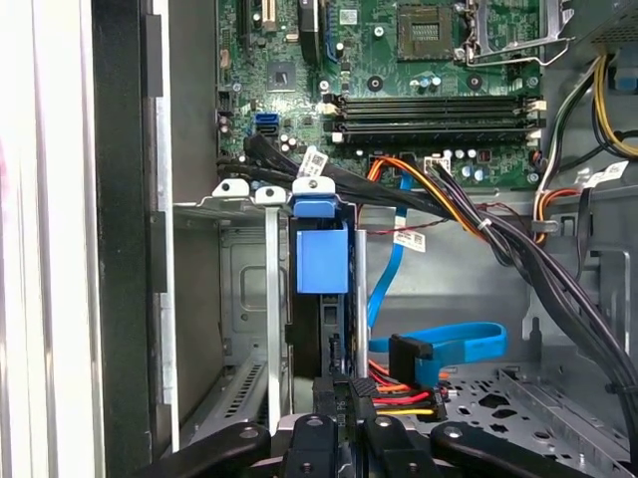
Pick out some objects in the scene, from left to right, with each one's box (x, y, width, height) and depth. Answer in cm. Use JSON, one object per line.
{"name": "green motherboard", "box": [217, 0, 324, 188], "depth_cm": 30.1}
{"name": "black RAM slot", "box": [333, 96, 193, 10], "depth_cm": 28.8}
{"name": "black RAM slot", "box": [334, 123, 198, 22], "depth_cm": 28.4}
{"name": "black RAM slot", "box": [338, 111, 187, 11], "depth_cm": 29.3}
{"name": "black RAM slot", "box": [341, 105, 180, 11], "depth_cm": 29.4}
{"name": "CPU socket", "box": [397, 6, 57, 55], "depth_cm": 29.9}

